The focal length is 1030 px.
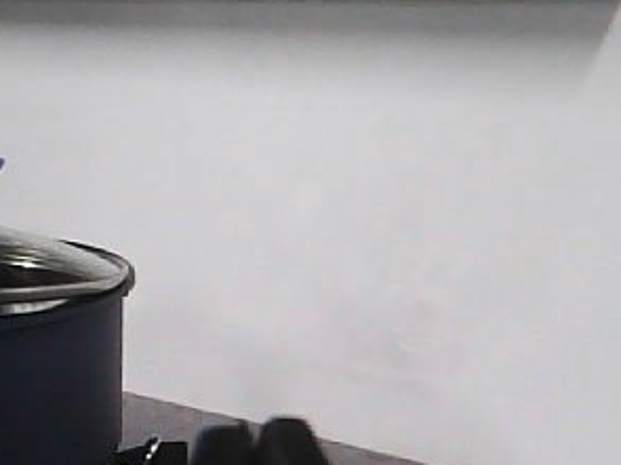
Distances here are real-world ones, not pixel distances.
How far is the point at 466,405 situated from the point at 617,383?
8.9 centimetres

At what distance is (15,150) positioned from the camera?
0.753 meters

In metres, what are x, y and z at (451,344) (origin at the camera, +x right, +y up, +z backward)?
(0.084, -0.067, -0.622)

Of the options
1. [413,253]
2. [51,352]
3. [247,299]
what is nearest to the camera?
[51,352]

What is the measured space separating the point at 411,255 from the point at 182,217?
166 millimetres

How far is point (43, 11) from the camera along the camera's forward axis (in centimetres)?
72.4

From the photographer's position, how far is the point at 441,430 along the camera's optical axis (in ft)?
2.081

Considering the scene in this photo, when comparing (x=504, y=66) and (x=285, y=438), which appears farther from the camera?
(x=504, y=66)

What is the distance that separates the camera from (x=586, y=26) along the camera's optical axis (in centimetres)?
56.2

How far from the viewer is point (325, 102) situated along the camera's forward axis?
636 mm

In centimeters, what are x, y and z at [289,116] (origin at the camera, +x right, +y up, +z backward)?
(-1.3, 7.3, -64.8)

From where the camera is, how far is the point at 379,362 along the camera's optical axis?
2.117 feet

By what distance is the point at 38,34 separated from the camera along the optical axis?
0.728 metres

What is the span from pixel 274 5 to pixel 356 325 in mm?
207

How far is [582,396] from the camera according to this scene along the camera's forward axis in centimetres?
59.3

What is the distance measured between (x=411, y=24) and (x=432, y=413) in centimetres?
23.5

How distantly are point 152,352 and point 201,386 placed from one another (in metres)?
0.044

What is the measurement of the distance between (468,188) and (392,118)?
62 millimetres

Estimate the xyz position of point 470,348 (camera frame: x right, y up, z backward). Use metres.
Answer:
(0.095, -0.069, -0.617)

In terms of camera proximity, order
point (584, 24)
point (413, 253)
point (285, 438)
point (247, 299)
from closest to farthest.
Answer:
point (285, 438), point (584, 24), point (413, 253), point (247, 299)

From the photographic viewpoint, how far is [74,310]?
38.2 cm

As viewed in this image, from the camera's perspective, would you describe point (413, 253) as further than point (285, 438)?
Yes

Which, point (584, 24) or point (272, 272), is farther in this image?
point (272, 272)
